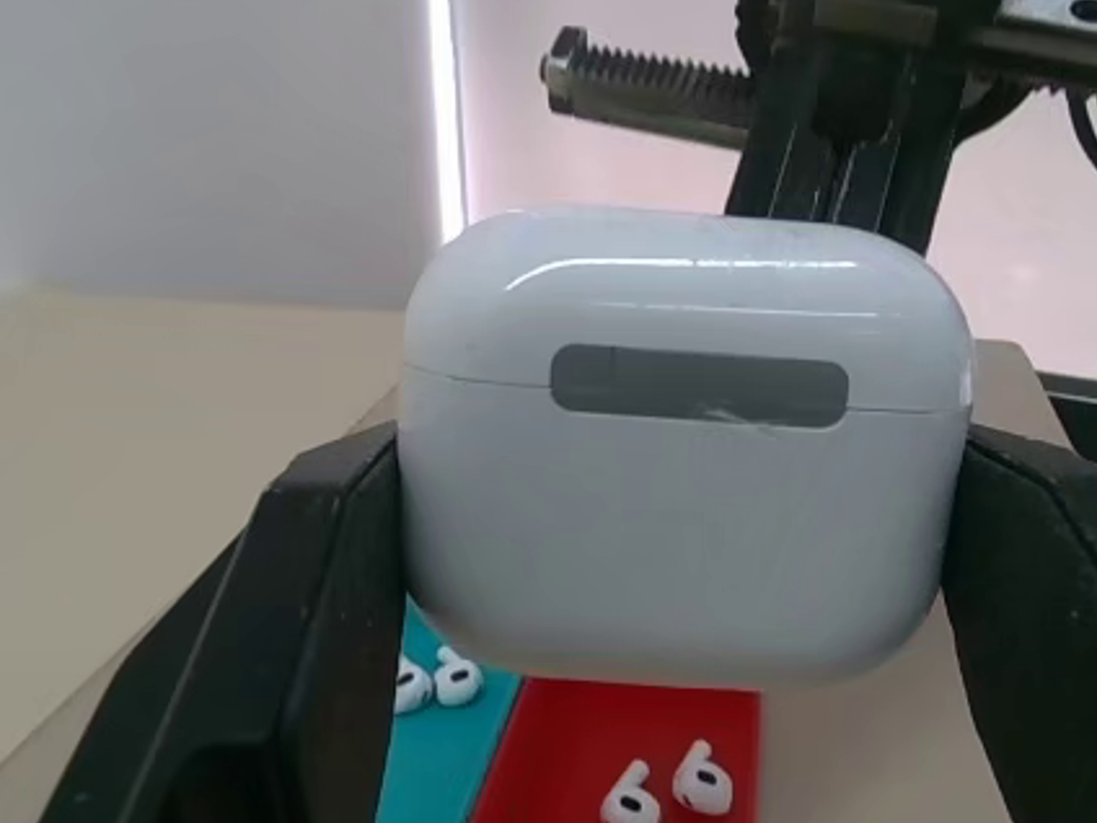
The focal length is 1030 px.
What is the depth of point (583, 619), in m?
0.092
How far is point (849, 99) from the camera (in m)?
0.144
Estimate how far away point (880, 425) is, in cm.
8.6
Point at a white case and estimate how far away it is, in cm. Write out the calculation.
Pixel: (681, 436)
Opposite edges: (399, 428), (956, 470)
Size in the image = √((956 − 399)² + (470 − 428)²) = 559 px
Physical size ≈ 4.9 cm
Distance from the camera = focal length × physical size ÷ size in the image = 1030 × 4.9 ÷ 559 = 9.0 cm
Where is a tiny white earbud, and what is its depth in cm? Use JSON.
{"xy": [629, 813], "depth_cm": 28.9}
